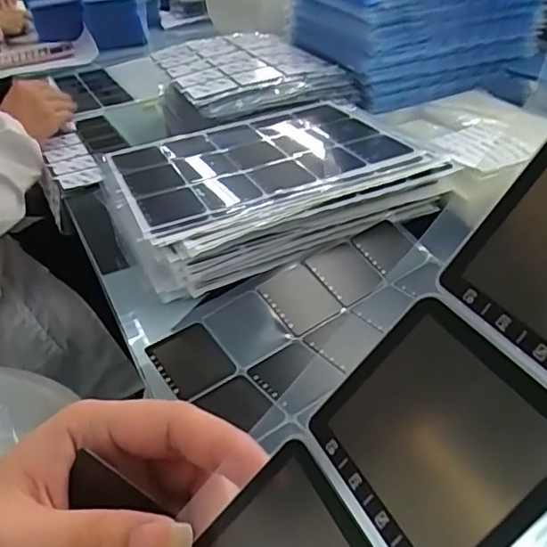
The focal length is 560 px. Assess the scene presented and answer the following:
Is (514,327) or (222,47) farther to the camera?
(222,47)

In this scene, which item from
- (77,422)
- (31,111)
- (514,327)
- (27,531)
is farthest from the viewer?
(31,111)

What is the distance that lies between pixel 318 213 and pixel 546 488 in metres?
0.39

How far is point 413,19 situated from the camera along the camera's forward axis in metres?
0.64

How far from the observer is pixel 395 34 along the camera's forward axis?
63.9cm

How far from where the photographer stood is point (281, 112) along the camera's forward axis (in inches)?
25.73

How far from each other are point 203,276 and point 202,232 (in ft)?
0.13

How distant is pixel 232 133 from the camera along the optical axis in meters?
0.64

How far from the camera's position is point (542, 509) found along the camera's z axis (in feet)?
0.36

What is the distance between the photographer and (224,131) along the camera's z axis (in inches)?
25.02

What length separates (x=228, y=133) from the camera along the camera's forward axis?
0.64 meters

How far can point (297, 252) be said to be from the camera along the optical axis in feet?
1.66

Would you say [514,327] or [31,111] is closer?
[514,327]

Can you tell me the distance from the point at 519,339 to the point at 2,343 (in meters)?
0.89

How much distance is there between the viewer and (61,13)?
1.48 m

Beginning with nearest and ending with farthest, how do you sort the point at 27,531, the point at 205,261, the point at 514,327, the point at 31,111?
the point at 514,327
the point at 27,531
the point at 205,261
the point at 31,111

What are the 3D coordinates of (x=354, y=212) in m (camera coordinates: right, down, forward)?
(0.073, -0.056, 0.507)

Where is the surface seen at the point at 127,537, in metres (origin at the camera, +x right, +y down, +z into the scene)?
(-0.042, 0.077, 0.162)

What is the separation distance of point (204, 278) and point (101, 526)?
1.032 ft

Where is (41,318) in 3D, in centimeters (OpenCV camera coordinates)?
(-36.9, 7.2, 88.5)

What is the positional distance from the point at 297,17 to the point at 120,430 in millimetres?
772

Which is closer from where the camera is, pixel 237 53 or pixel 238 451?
pixel 238 451

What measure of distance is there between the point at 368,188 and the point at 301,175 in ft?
0.26
